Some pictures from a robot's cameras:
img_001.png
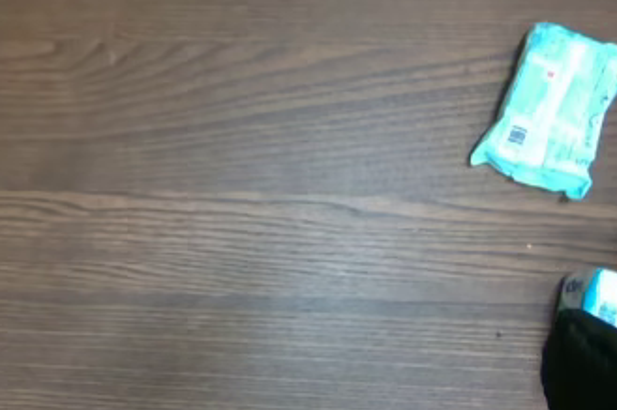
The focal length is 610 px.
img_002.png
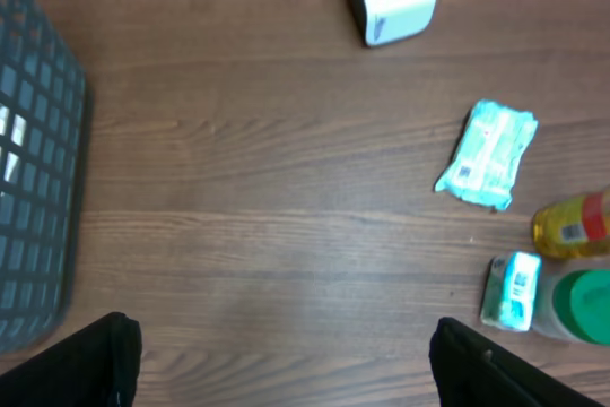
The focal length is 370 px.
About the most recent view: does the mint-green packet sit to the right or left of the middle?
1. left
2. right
2
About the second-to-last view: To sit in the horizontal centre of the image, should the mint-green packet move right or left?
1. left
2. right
1
